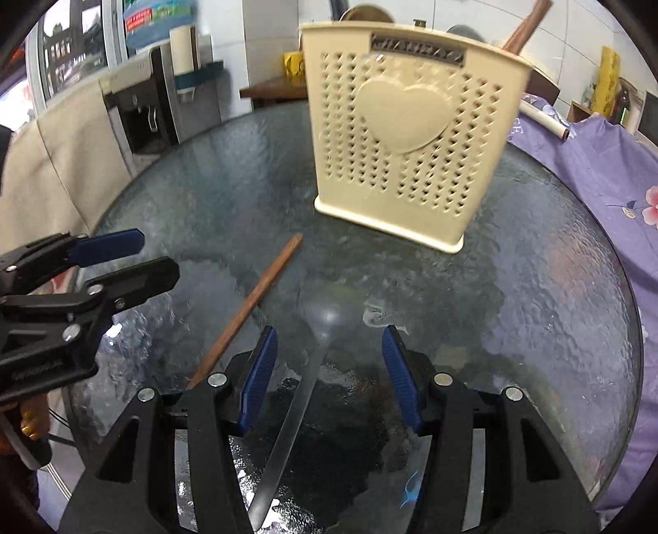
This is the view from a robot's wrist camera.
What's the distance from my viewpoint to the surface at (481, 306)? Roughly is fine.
About 0.16 m.
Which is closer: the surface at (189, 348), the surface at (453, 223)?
The closer one is the surface at (189, 348).
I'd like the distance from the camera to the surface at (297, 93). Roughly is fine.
Somewhere near 0.65 m.
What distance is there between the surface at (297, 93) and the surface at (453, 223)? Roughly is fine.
About 0.71 m, straight-line.
